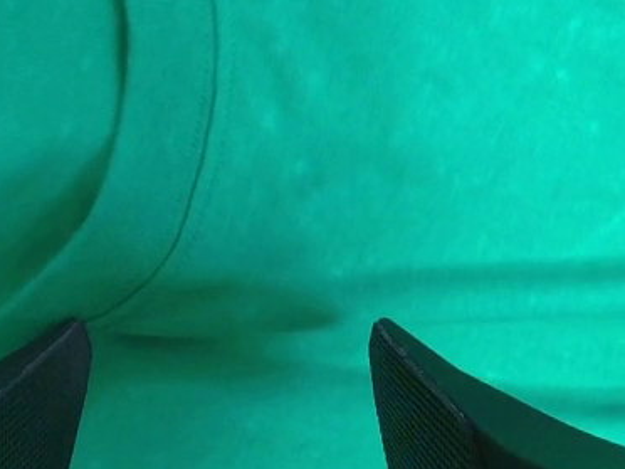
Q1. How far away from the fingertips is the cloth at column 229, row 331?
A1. 1.2 cm

